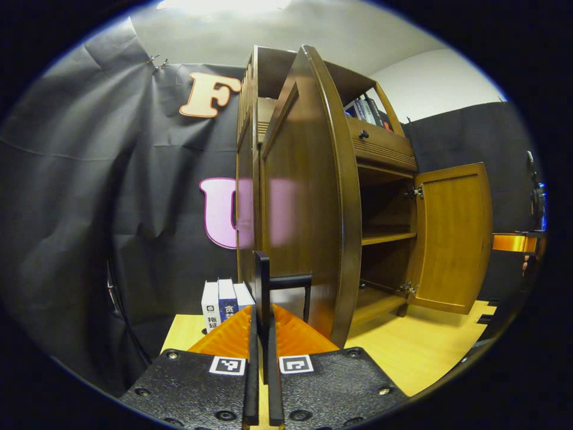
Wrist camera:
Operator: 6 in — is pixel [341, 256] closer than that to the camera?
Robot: Yep
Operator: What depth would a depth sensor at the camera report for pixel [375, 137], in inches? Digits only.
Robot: 18
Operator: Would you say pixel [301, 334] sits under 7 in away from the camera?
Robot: Yep
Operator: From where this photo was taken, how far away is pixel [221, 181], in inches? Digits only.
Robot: 26
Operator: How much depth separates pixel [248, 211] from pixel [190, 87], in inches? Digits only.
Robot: 7
